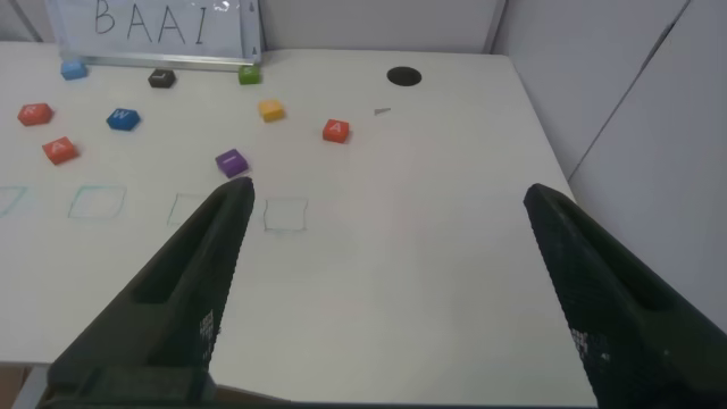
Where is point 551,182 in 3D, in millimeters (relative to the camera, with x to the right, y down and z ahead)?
(252, -35, 485)

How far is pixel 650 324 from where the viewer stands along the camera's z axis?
0.252 feet

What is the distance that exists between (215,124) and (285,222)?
0.701 feet

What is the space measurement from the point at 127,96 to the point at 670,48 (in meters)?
0.702

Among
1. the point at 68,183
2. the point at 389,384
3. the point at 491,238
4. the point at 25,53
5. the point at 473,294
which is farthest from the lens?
the point at 25,53

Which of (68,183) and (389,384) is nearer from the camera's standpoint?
(389,384)

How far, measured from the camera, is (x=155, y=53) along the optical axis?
615 millimetres

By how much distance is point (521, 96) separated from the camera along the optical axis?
0.602m

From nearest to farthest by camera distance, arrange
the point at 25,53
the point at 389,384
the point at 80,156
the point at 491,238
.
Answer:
1. the point at 389,384
2. the point at 491,238
3. the point at 80,156
4. the point at 25,53

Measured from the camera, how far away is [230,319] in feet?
1.177

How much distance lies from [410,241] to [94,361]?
371 millimetres

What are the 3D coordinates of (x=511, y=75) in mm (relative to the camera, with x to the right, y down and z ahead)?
(264, -232, 640)

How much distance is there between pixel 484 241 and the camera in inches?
16.69

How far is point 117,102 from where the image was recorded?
560mm

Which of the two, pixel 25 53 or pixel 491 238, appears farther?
pixel 25 53

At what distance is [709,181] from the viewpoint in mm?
322

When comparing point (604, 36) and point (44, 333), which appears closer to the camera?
point (44, 333)

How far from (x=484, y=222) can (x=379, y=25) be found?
0.411m

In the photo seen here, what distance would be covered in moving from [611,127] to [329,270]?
0.371 meters

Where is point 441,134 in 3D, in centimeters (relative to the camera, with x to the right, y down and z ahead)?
(11.8, -10.8, 53.8)

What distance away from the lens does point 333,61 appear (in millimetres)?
648

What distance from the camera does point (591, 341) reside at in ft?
0.304

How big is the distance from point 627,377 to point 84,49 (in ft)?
2.651
